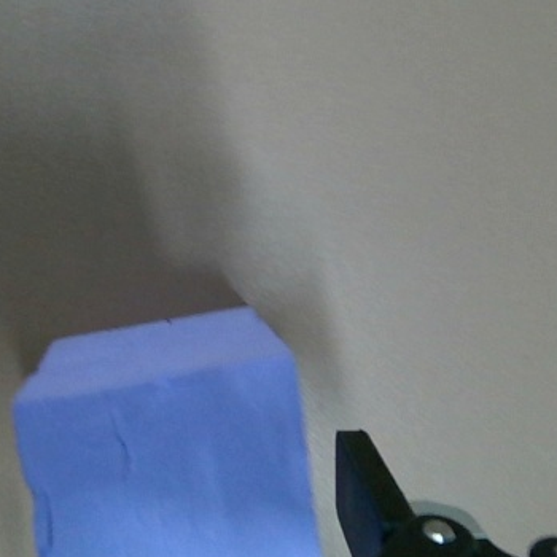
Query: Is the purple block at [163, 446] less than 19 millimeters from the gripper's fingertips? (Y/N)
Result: N.
